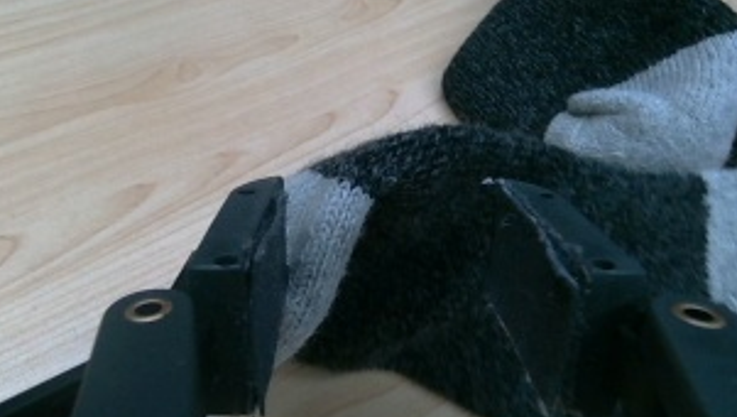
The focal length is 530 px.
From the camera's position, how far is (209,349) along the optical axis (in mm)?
78

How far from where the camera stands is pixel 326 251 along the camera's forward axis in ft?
0.435

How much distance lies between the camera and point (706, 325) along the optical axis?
6.9cm

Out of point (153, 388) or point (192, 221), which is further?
point (192, 221)

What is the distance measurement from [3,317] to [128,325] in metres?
0.154

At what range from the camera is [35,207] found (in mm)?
224

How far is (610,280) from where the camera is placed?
2.96 inches

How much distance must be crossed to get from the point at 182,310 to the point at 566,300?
54mm

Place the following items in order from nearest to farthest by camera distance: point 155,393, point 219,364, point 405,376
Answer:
point 155,393
point 219,364
point 405,376

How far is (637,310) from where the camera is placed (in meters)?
0.076

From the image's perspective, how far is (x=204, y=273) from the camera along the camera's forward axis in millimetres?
75

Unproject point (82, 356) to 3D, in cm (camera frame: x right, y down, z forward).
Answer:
(-10.3, 5.3, 18.6)

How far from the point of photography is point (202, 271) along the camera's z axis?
0.247 ft

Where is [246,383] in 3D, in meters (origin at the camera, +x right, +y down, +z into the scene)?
(-0.019, 0.027, 0.081)

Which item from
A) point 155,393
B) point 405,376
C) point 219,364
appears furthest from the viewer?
point 405,376

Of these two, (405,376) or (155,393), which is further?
(405,376)

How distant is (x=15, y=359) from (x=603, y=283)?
0.185m

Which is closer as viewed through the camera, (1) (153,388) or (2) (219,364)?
(1) (153,388)

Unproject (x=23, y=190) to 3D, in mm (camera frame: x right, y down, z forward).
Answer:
(-154, -8, 227)

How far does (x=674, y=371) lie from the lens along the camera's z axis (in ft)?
0.206

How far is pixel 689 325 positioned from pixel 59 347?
0.633ft

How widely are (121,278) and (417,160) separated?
0.488ft
